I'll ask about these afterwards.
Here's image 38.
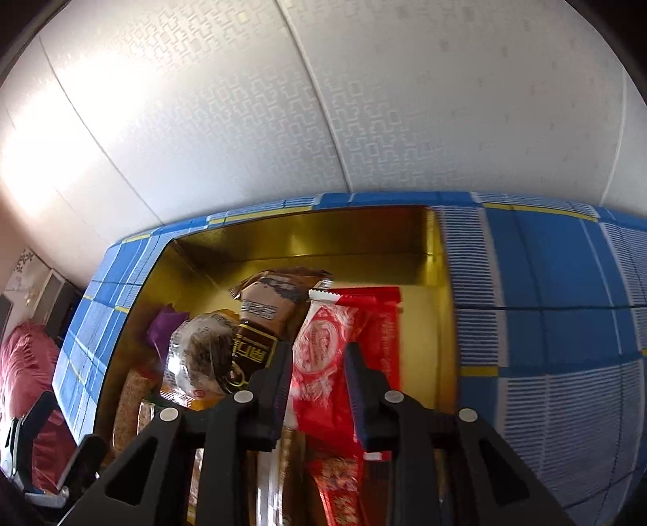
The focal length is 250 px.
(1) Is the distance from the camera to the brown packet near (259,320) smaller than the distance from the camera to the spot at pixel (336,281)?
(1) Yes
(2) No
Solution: 1
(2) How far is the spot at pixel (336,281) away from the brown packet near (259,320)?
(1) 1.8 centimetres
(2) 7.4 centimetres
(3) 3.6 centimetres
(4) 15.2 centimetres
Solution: 2
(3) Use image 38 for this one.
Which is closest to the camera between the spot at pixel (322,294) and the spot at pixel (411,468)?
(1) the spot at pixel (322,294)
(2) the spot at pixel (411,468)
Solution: 2
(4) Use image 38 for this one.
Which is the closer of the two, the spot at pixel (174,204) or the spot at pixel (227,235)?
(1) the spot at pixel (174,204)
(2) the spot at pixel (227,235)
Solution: 2
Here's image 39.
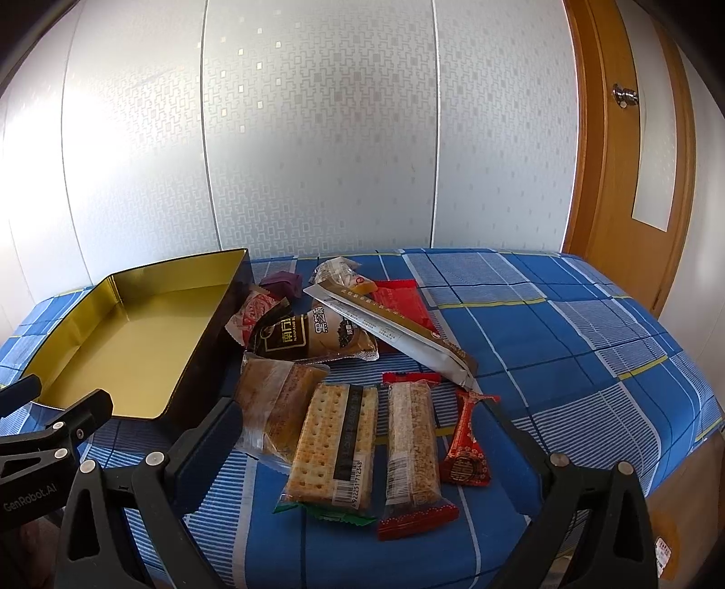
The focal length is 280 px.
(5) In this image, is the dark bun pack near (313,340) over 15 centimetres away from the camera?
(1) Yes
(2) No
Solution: 1
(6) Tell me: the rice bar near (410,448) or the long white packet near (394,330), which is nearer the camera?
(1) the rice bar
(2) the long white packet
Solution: 1
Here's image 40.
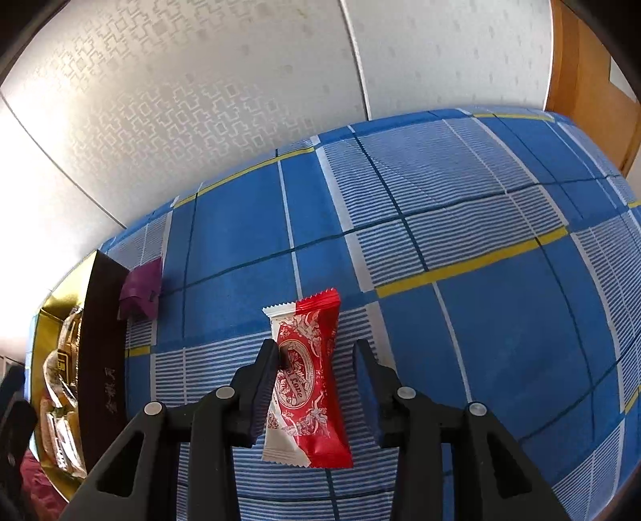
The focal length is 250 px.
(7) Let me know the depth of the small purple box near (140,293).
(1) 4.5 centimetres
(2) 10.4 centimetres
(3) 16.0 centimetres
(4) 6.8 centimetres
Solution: 3
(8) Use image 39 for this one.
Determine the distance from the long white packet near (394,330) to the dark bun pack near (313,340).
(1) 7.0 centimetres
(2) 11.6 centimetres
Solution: 1
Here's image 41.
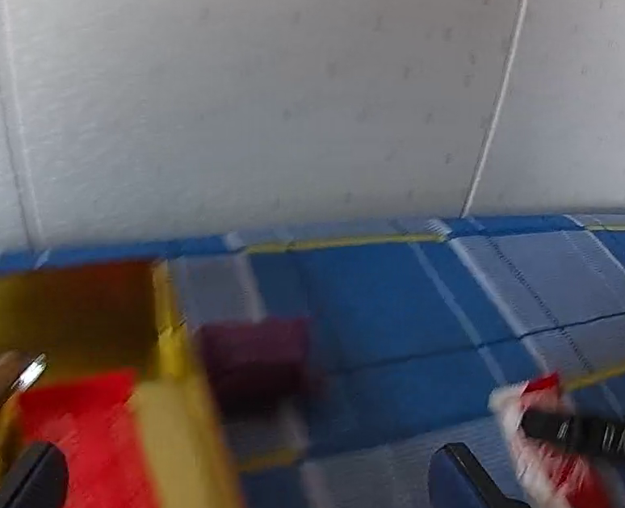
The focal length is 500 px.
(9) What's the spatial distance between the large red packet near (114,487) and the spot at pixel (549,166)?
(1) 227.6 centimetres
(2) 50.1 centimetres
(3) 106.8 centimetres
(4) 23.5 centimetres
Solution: 2
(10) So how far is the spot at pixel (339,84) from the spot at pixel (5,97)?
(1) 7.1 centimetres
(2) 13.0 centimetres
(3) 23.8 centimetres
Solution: 3
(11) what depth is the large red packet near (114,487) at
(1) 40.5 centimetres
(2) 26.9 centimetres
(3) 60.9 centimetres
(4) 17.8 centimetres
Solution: 4
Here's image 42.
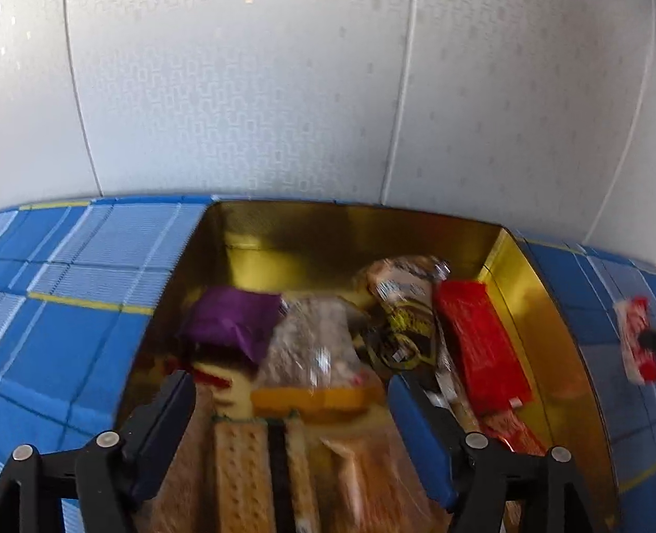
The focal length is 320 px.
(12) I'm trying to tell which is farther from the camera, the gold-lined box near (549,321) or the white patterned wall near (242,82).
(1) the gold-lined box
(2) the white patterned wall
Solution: 2
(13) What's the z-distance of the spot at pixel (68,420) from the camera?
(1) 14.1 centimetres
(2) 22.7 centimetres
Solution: 1
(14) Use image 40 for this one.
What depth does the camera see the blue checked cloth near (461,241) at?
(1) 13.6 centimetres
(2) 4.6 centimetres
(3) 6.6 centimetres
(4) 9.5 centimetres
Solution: 1
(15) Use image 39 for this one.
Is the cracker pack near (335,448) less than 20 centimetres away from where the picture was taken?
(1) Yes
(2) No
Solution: 1
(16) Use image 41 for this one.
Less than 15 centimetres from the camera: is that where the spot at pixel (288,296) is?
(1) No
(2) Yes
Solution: 1
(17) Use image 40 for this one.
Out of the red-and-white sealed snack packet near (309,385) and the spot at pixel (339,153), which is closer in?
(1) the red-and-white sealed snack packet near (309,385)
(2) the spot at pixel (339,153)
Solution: 1
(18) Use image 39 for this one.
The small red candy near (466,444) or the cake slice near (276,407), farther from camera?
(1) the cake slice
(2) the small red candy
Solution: 1
